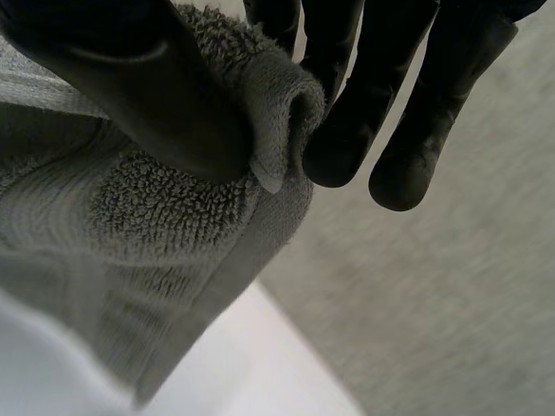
How far is pixel (527, 182) from where the picture was taken?
a. 970 mm
b. 572 mm
c. 1644 mm
d. 337 mm
Answer: b.
which of pixel (449, 210) and pixel (192, 381) does the camera see from farther away
a. pixel (449, 210)
b. pixel (192, 381)
Answer: a.
Order pixel (351, 295) and pixel (471, 136) by distance to the camera: which is closest?
a. pixel (471, 136)
b. pixel (351, 295)
Answer: a.
Which one is more in the foreground, pixel (272, 364) or pixel (322, 268)?
a. pixel (272, 364)
b. pixel (322, 268)
Answer: a.
In the actual world, pixel (322, 268) is how far from pixel (192, 381)?
a. 3067 mm
b. 322 mm
c. 682 mm
d. 1446 mm
Answer: b.
What's the as-the-crow-flies distance from pixel (527, 182) to pixel (272, 364)?
a. 498 mm
b. 911 mm
Answer: a.
distance pixel (449, 210) and pixel (351, 295)
a. 232 mm
b. 390 mm
Answer: a.
